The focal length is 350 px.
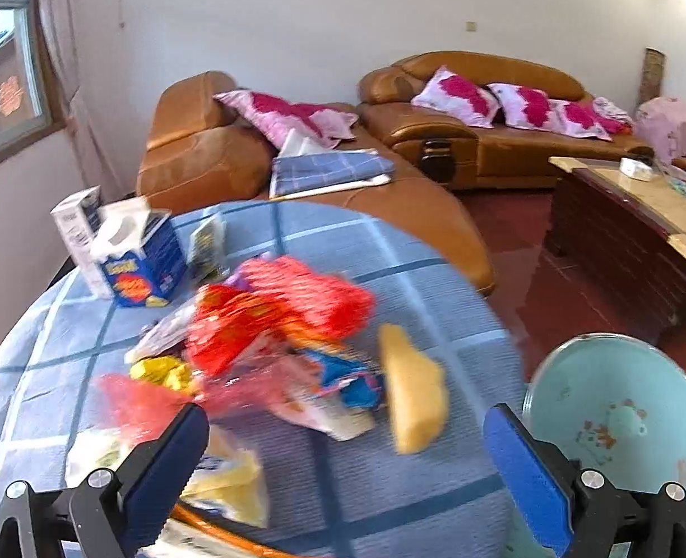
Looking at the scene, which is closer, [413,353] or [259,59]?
[413,353]

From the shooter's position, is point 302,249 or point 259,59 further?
point 259,59

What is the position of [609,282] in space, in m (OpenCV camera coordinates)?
(1.039, -0.012, 1.060)

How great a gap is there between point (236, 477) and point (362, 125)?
2.184 m

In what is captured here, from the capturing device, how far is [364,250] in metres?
0.359

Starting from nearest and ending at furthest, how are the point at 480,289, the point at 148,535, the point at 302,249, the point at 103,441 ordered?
the point at 148,535 < the point at 103,441 < the point at 302,249 < the point at 480,289

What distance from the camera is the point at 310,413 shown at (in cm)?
19.7

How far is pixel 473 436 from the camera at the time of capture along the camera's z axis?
184 mm

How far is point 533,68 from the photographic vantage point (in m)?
2.063

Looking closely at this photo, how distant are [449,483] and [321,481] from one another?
7.4 centimetres

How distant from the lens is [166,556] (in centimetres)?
12.5

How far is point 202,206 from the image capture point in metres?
1.054

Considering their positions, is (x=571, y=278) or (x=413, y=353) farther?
(x=571, y=278)

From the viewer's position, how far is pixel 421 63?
2008 millimetres

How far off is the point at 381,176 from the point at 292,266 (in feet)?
2.878

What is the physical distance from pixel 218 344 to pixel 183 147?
3.555 ft

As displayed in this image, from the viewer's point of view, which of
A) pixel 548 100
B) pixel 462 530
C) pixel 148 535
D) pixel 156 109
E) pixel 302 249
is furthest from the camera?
pixel 548 100

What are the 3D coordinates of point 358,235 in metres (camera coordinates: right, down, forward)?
(0.017, -0.048, 0.382)

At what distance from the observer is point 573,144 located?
5.675ft

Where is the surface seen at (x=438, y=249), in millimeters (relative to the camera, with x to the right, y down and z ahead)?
(236, -76, 837)

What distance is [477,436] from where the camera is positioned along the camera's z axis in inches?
7.23

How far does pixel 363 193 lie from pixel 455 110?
124.8cm

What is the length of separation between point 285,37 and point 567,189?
2.013m
